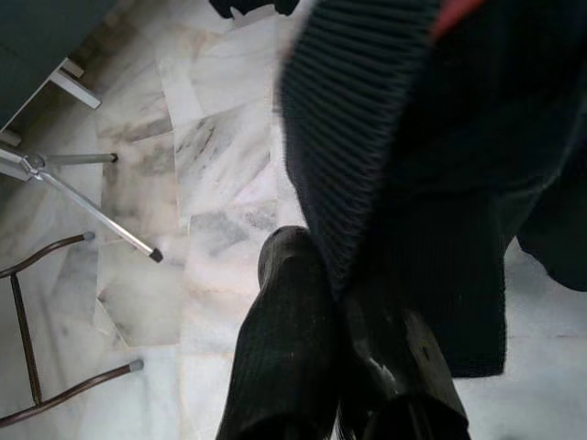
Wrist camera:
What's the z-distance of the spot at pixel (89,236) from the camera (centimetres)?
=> The range from the camera to the spot at pixel (89,236) is 111.9 cm.
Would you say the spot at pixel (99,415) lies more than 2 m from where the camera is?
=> No.
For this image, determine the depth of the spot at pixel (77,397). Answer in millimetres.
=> The distance between the lens and the spot at pixel (77,397) is 952 mm.
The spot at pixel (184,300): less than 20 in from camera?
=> No.
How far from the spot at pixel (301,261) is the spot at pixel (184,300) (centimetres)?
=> Going straight from the spot at pixel (184,300) to the spot at pixel (301,261) covers 90.8 cm.
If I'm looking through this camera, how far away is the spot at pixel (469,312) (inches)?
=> The depth of the spot at pixel (469,312) is 3.4 in.
